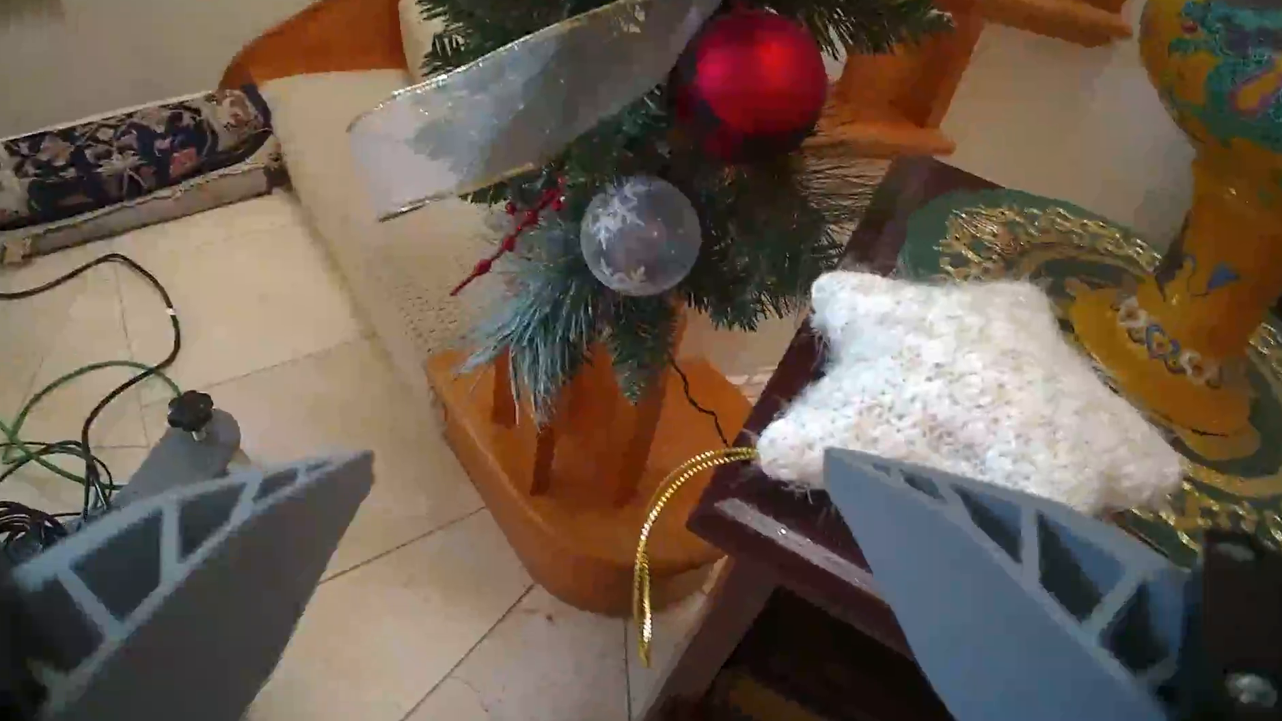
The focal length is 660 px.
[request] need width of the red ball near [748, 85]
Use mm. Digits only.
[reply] 78
